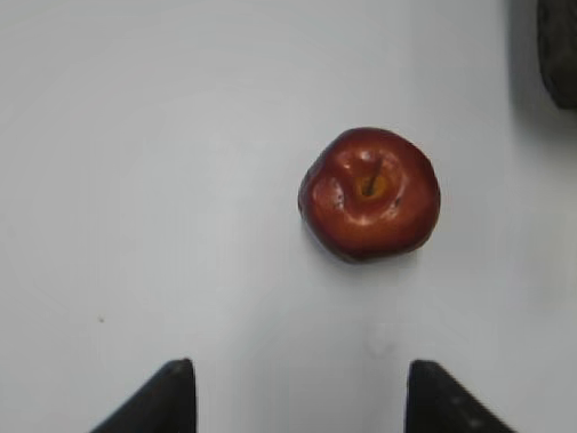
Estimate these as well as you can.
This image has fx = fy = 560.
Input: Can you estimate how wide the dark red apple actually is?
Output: about 0.074m
